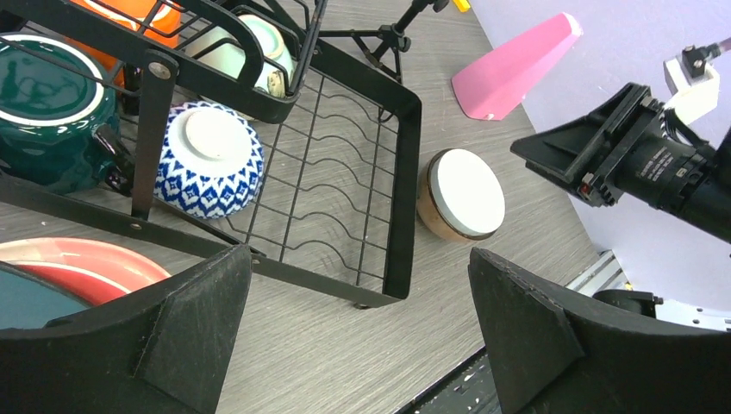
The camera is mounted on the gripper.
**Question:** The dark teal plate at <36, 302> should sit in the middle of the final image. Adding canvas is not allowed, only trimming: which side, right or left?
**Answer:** Right

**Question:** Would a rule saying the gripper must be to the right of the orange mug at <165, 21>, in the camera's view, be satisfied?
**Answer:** Yes

